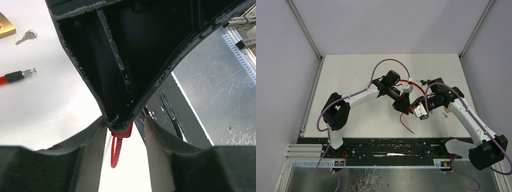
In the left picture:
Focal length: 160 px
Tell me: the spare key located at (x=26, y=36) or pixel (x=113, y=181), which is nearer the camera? Pixel (x=113, y=181).
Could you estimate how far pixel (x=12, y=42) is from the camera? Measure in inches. 12.1 inches.
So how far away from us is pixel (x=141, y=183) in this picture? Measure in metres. 0.293 metres.
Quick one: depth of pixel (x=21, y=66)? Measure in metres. 0.297 metres.
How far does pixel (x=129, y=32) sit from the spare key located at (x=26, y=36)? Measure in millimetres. 342 millimetres.
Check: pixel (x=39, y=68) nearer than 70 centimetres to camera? Yes.
